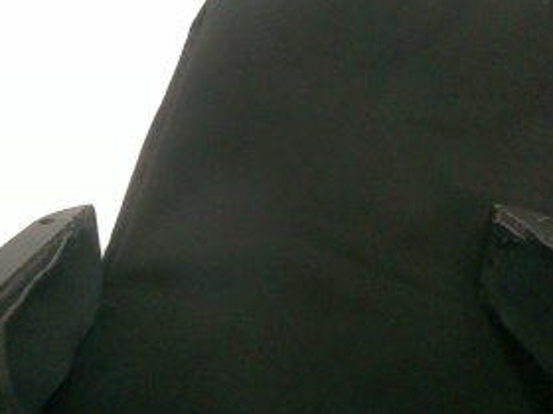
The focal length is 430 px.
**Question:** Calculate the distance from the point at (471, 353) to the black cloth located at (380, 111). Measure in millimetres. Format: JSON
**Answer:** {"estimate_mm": 60}

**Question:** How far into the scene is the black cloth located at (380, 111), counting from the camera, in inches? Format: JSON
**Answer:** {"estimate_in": 4.4}

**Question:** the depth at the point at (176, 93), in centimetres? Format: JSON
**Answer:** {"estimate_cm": 10.4}

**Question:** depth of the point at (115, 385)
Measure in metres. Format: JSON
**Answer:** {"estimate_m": 0.081}

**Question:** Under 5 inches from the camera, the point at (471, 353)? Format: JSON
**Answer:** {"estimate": true}

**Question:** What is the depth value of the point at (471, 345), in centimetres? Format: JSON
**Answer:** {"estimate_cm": 9.1}

